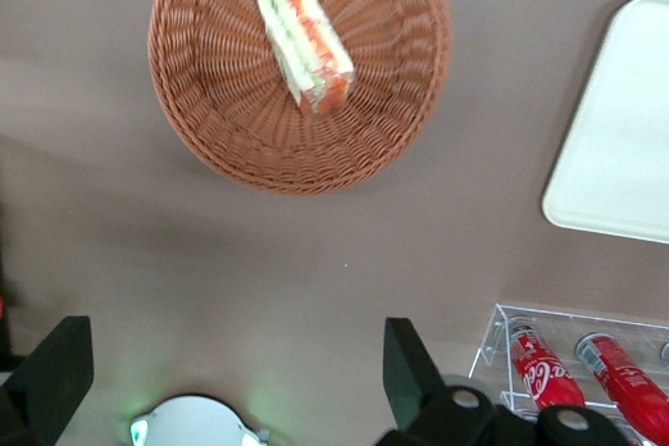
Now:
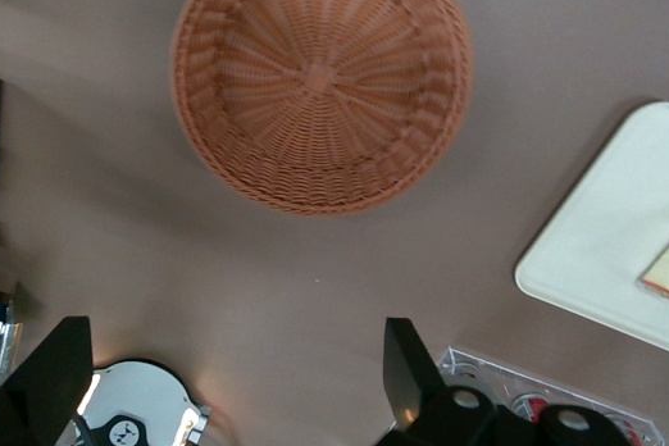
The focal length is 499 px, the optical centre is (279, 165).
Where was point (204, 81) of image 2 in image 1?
[187, 82]
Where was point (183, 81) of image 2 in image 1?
[167, 84]
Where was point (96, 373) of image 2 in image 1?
[142, 419]
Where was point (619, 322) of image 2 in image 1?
[661, 234]
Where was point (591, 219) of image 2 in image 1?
[604, 133]
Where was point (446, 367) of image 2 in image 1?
[499, 325]
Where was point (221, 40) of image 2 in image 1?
[194, 38]
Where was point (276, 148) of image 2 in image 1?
[273, 134]
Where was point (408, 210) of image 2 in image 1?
[419, 169]
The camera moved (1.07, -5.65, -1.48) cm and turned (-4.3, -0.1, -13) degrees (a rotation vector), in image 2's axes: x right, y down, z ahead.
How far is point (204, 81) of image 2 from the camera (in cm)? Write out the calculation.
In image 1: (187, 82)
Lens distortion: small
Without the rotation = (187, 82) rotated by (4.3, 0.1, 13) degrees = (212, 24)
Parallax in y = 24 - 81 = -57 px
Pixels from centre = 24 - 165 = -141 px
Depth = (focal length · move down - pixels from centre · move ahead) / parallax = (499 · (-5.65) - (-141) · (-1.48)) / (-57) = (-2819.35 - 208.68) / (-57) = -3028.03 / (-57) = 53.1 cm
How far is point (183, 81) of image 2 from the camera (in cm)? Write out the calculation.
In image 1: (167, 84)
Lens distortion: small
Without the rotation = (167, 84) rotated by (4.3, 0.1, 13) degrees = (192, 22)
Parallax in y = 22 - 81 = -59 px
Pixels from centre = 22 - 165 = -143 px
Depth = (focal length · move down - pixels from centre · move ahead) / parallax = (499 · (-5.65) - (-143) · (-1.48)) / (-59) = (-2819.35 - 211.64) / (-59) = -3030.99 / (-59) = 51.4 cm
